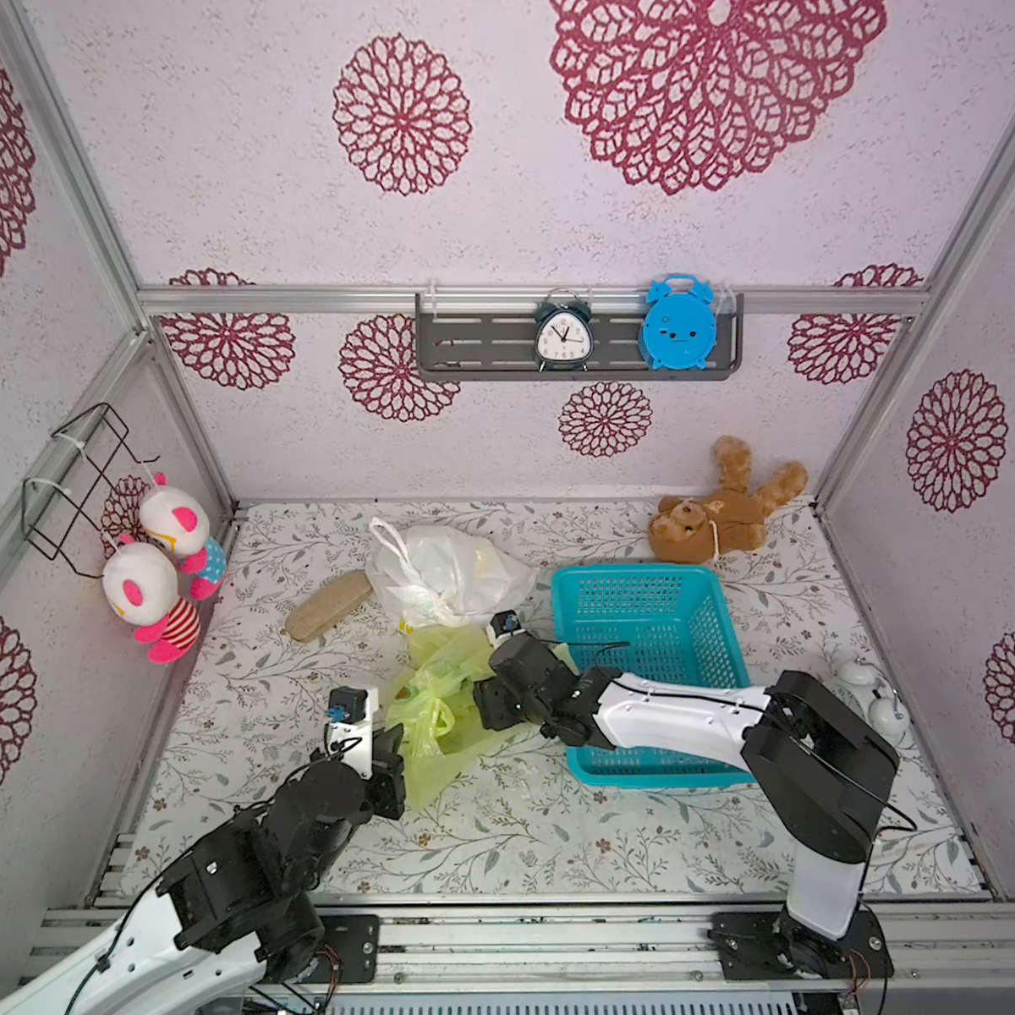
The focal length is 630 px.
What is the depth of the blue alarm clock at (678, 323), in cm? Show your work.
Edges: (639, 323), (717, 323)
True size: about 11.2 cm
Apparent size = 717 - 639 = 78 px
Depth = focal length * true size / apparent size = 630 * 11.2 / 78 = 90.5 cm
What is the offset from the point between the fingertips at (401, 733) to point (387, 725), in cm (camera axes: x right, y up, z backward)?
-1.2, 1.6, 2.3
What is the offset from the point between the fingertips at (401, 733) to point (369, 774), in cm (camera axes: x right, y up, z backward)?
-1.7, -1.4, 10.2
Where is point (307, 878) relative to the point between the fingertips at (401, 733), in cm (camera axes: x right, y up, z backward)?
-5.7, -8.1, 18.2
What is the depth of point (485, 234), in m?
0.890
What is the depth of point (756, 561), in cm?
114.8
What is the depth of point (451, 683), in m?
0.772
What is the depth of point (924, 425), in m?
1.003
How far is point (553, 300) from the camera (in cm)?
94.5
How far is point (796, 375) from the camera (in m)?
1.077
